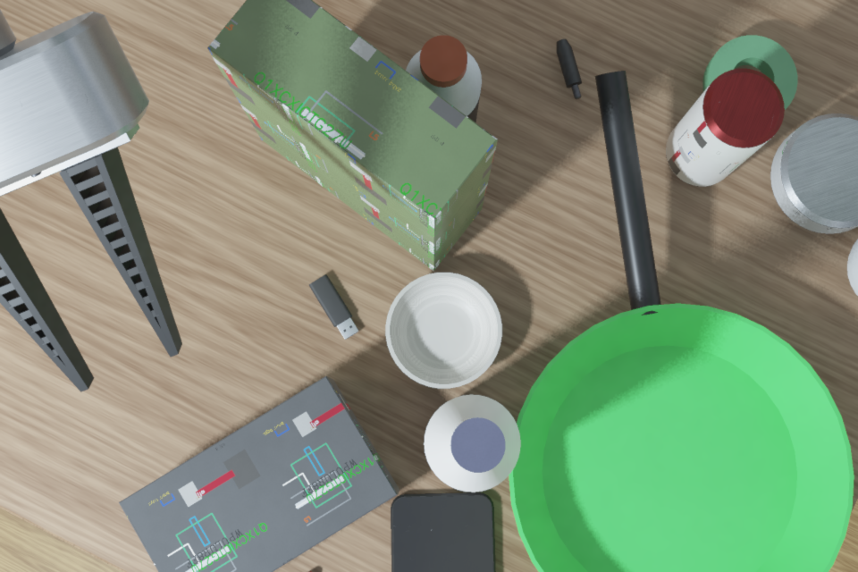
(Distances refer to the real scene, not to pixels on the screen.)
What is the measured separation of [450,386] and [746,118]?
10.88 inches

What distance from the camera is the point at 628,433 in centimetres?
88.8

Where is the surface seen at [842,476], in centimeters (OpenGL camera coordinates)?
(28.9, -13.3, -84.9)

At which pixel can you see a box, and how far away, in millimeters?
(357,122), 691 millimeters

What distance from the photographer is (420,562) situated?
0.873m

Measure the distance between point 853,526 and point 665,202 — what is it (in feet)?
2.760

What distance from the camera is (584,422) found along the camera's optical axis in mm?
889

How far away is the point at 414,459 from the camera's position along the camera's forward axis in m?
0.890

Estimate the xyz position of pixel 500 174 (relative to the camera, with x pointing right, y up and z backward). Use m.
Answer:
(0.054, 0.084, -0.915)

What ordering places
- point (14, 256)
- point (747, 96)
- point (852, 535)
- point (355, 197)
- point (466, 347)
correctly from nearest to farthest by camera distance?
point (14, 256), point (747, 96), point (355, 197), point (466, 347), point (852, 535)

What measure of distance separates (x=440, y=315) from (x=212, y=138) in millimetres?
219

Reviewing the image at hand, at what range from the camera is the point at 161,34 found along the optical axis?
0.928m

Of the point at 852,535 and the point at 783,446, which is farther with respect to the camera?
the point at 852,535

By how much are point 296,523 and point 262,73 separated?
1.021 feet

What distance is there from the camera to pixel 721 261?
0.907 meters

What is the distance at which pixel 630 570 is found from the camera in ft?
2.875

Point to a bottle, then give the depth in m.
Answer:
(472,443), 0.662 m

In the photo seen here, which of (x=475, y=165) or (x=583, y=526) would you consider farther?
(x=583, y=526)

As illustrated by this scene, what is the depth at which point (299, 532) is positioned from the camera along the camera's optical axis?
824 mm
